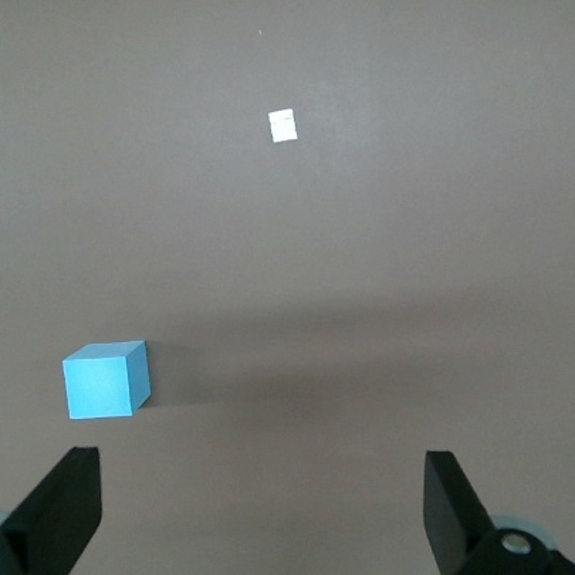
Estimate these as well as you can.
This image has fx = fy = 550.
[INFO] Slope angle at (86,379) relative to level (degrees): 5
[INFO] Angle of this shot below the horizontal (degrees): 78
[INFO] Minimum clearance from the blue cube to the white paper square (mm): 241
